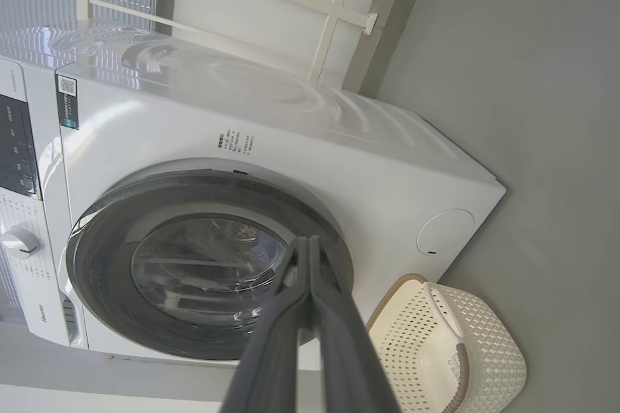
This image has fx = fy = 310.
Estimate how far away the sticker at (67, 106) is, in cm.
37.2
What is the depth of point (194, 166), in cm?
38.8
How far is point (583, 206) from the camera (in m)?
0.399
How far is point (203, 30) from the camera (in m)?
1.014
